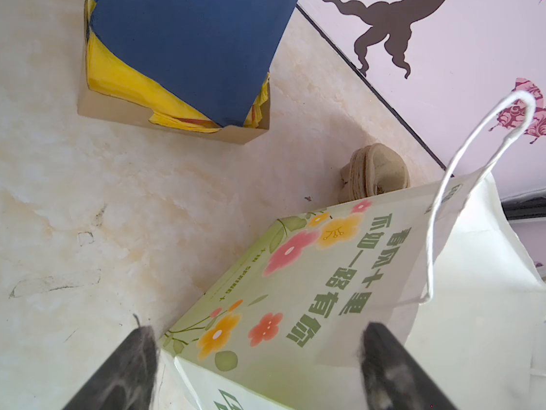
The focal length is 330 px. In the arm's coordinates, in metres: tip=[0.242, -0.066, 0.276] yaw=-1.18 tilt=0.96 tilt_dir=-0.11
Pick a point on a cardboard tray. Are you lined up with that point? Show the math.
Cardboard tray: pixel (117, 108)
Spot straight below the gripper: (88, 304)
Error right in the picture ≈ -0.005 m (measured in the arm's xy plane; from this camera angle, the point appears right of the landing spot)
Error up in the picture ≈ 0.171 m
Picture right, in the arm's axes = (cos(yaw), sin(yaw)) = (cos(-1.18), sin(-1.18)) = (0.381, -0.925)
Picture up, in the arm's axes = (-sin(yaw), cos(yaw)) = (0.925, 0.381)
Move = error right × picture right + error up × picture up = -0.005 × (0.381, -0.925) + 0.171 × (0.925, 0.381) = (0.156, 0.070) m
Goal = tip + move = (0.242, -0.066) + (0.156, 0.070) = (0.398, 0.004) m
Distance to move = √(0.156² + 0.070²) = 0.171 m
Lined up (within 0.02 m)? 0.171 ≥ 0.02, so no
